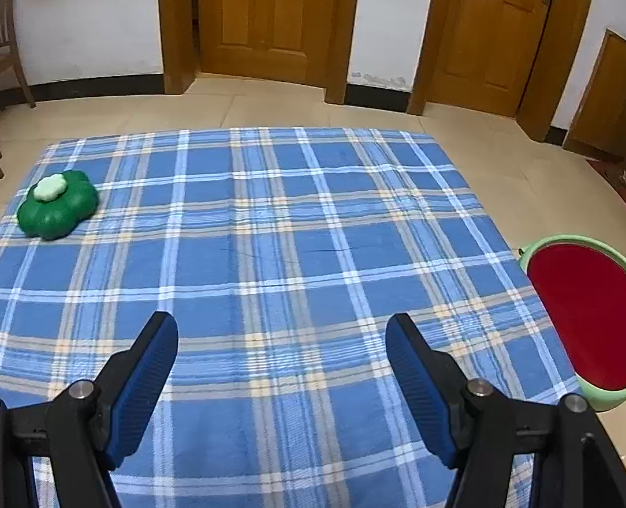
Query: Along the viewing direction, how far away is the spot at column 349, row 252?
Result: The depth is 31.6 centimeters.
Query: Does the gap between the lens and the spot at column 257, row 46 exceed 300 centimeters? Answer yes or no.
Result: No.
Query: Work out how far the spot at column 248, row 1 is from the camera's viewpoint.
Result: 156.8 centimeters, roughly.
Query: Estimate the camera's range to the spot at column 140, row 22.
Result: I'd say 138.2 centimeters.
